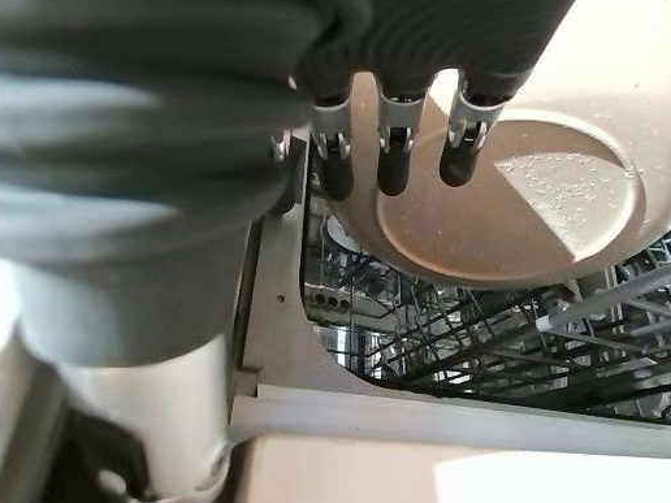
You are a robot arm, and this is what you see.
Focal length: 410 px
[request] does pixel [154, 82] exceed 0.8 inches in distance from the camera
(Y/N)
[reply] Y
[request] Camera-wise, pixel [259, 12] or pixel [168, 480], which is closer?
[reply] Pixel [259, 12]
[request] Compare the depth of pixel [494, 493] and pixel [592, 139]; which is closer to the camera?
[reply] Pixel [494, 493]
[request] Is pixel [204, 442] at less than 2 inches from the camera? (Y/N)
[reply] N
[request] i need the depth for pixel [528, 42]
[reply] 3.0 inches
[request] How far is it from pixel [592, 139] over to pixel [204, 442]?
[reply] 8.5 inches
